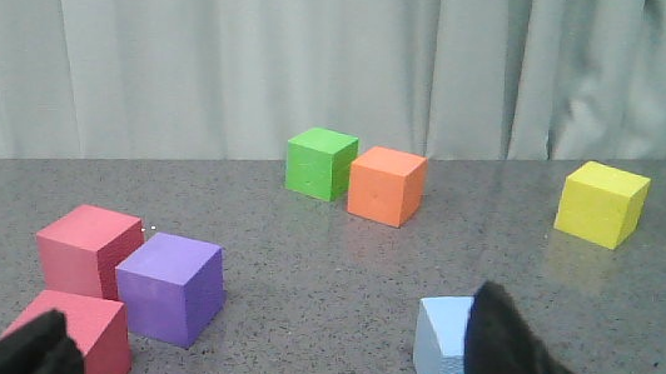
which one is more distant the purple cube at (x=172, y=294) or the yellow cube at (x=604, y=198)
yellow cube
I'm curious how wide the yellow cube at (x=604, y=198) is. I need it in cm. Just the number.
7.6
